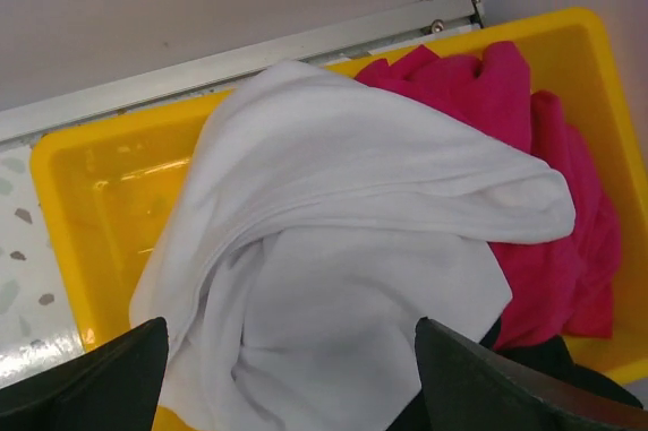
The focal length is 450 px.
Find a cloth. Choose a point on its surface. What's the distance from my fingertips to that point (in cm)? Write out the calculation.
Where the fingertips would meet: pixel (290, 329), depth: about 14.9 cm
Cloth: pixel (337, 213), depth: about 18.8 cm
Ahead = object depth - fingertip depth = 18.8 - 14.9 = 3.9 cm
Right of the fingertips: about 1.9 cm
Down from the fingertips: about -4.5 cm
Distance = sqrt(ahead^2 + right^2 + down^2) = sqrt(3.9^2 + 1.9^2 + (-4.5)^2) = 6.3 cm
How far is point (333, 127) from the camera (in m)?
0.209
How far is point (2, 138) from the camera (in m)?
0.305
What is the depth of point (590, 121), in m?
0.304
